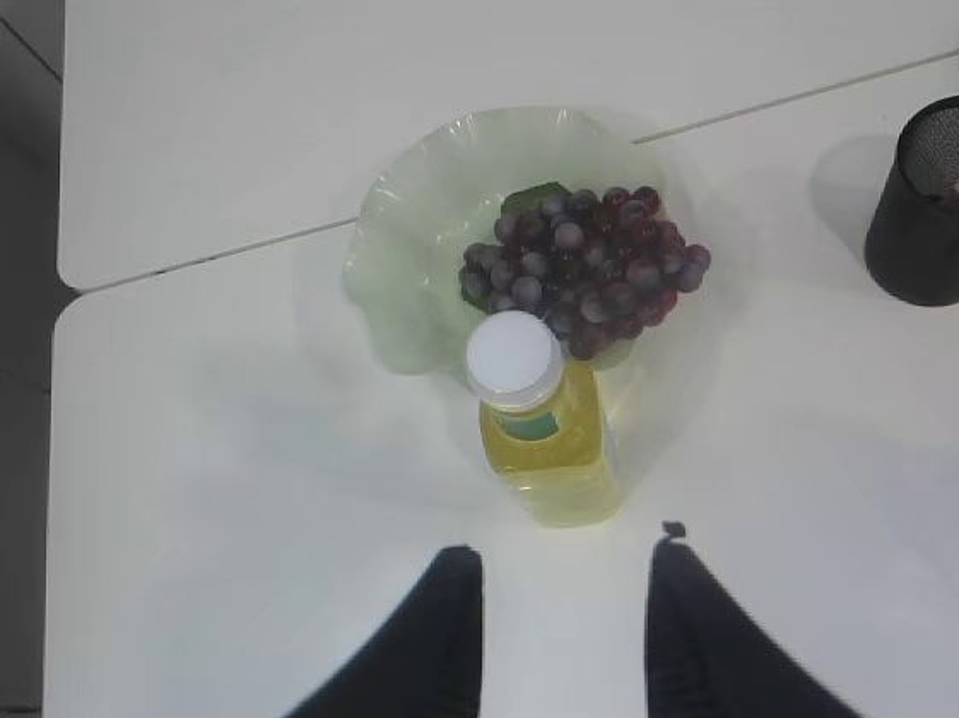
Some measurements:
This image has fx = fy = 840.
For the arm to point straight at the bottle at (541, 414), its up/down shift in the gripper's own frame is 3 inches down.
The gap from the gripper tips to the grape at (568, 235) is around 16 inches.
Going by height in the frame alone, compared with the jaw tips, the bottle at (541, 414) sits higher.
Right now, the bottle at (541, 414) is 10 inches from the gripper tips.
